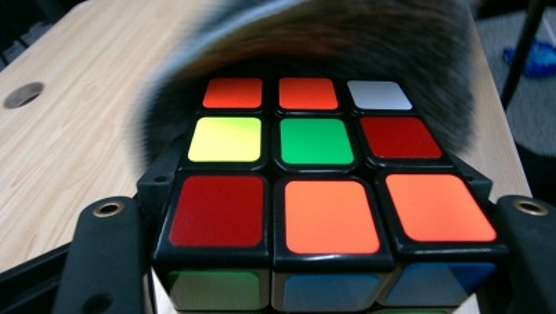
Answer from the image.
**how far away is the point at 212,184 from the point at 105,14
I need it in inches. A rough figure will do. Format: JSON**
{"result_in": 21}

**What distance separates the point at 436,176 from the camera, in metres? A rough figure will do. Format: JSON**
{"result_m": 0.07}

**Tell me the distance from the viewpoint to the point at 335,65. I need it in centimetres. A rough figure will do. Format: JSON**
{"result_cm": 10}

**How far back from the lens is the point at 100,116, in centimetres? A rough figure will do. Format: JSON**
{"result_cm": 32}

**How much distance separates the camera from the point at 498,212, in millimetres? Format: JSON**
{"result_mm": 70}

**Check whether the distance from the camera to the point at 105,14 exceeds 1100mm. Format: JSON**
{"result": false}

